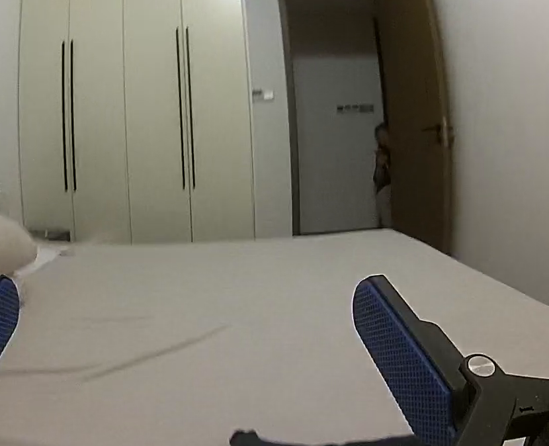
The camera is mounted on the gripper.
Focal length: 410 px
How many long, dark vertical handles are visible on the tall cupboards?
There are four long, dark vertical handles visible on the cupboards.
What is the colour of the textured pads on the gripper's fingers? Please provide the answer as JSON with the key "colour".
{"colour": "blue"}
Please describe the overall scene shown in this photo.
The photo shows an indoor room viewed across a broad, pale surface resembling a bed, with parts of a gripper visible in the foreground. Tall, light-coloured cupboards stand along the back wall. To their right is an open doorway, where a person is partly hidden behind the door.
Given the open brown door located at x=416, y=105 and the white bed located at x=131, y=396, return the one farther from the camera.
The open brown door
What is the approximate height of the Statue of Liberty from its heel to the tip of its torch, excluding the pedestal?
Approximately 46 metres
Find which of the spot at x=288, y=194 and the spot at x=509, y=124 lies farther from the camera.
The spot at x=288, y=194
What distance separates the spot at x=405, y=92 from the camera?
2.91 m
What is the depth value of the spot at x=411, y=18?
2.56 m
